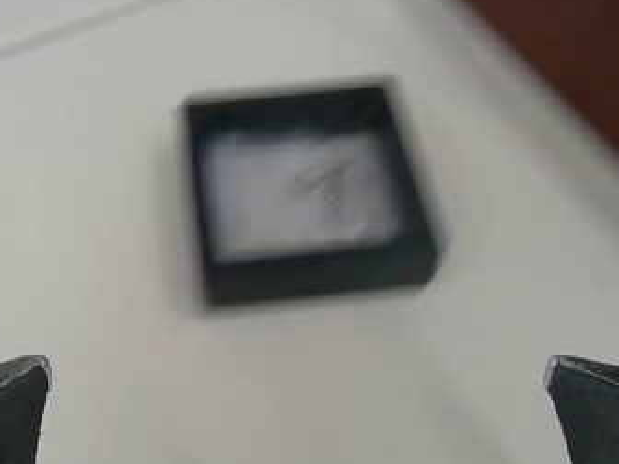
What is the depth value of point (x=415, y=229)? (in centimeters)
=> 20.6 cm.
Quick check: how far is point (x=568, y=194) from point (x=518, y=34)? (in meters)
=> 0.064 m.
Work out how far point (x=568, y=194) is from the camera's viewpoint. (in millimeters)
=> 242 mm.
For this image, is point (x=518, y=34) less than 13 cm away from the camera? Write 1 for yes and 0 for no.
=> 0
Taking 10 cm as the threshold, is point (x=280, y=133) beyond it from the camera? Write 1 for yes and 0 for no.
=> 1
